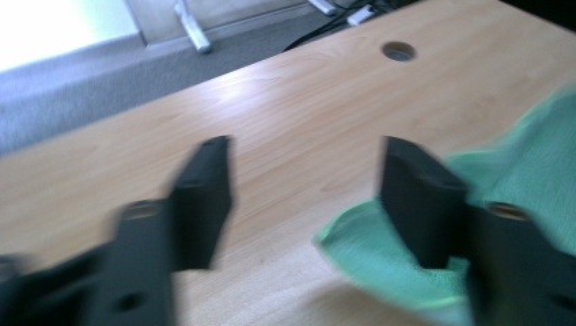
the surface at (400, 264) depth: 229 millimeters
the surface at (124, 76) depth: 1346 millimeters
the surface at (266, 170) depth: 296 millimeters
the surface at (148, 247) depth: 62 millimeters
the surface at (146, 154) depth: 311 millimeters
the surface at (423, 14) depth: 470 millimeters
